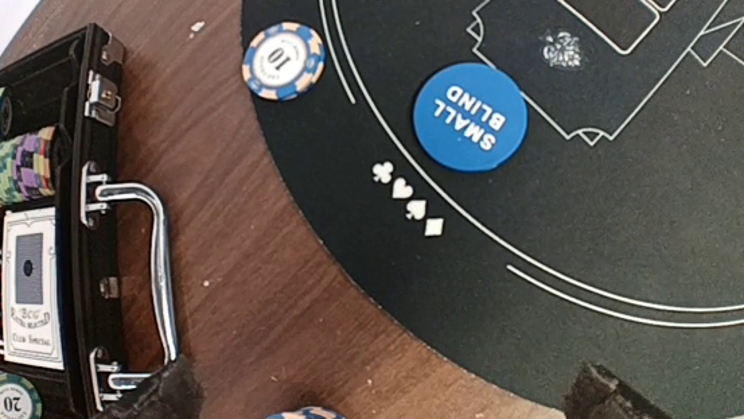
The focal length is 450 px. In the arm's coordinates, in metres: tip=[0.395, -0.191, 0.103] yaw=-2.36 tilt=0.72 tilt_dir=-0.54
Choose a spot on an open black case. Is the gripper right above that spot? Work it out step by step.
Open black case: pixel (16, 268)
Spot straight below the gripper: (427, 343)
Offset right in the picture: about -0.229 m
Offset up in the picture: about 0.016 m
Picture right, in the arm's axes = (cos(yaw), sin(yaw)) = (cos(-2.36), sin(-2.36)) = (-0.710, -0.704)
Picture up, in the arm's axes = (-sin(yaw), cos(yaw)) = (0.704, -0.710)
Move = offset right * picture right + offset up * picture up = -0.229 * (-0.710, -0.704) + 0.016 * (0.704, -0.710) = (0.174, 0.150) m
New position = tip + move = (0.395, -0.191) + (0.174, 0.150) = (0.569, -0.041) m
Distance to move = sqrt(0.174^2 + 0.150^2) = 0.230 m
Lined up (within 0.02 m)? 0.230 >= 0.02, so no
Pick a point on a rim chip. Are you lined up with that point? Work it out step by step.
Rim chip: pixel (283, 59)
Spot straight below the gripper: (427, 343)
Offset right in the picture: about -0.066 m
Offset up in the picture: about 0.127 m
Picture right, in the arm's axes = (cos(yaw), sin(yaw)) = (cos(-2.36), sin(-2.36)) = (-0.710, -0.704)
Picture up, in the arm's axes = (-sin(yaw), cos(yaw)) = (0.704, -0.710)
Move = offset right * picture right + offset up * picture up = -0.066 * (-0.710, -0.704) + 0.127 * (0.704, -0.710) = (0.136, -0.044) m
New position = tip + move = (0.395, -0.191) + (0.136, -0.044) = (0.531, -0.235) m
Distance to move = sqrt(0.136^2 + (-0.044)^2) = 0.143 m
Lined up (within 0.02 m)? 0.143 >= 0.02, so no
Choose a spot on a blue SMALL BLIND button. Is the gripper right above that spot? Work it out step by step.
Blue SMALL BLIND button: pixel (468, 117)
Spot straight below the gripper: (427, 343)
Offset right in the picture: about 0.019 m
Offset up in the picture: about 0.093 m
Picture right, in the arm's axes = (cos(yaw), sin(yaw)) = (cos(-2.36), sin(-2.36)) = (-0.710, -0.704)
Picture up, in the arm's axes = (-sin(yaw), cos(yaw)) = (0.704, -0.710)
Move = offset right * picture right + offset up * picture up = 0.019 * (-0.710, -0.704) + 0.093 * (0.704, -0.710) = (0.052, -0.079) m
New position = tip + move = (0.395, -0.191) + (0.052, -0.079) = (0.447, -0.270) m
Distance to move = sqrt(0.052^2 + (-0.079)^2) = 0.095 m
Lined up (within 0.02 m)? 0.095 >= 0.02, so no
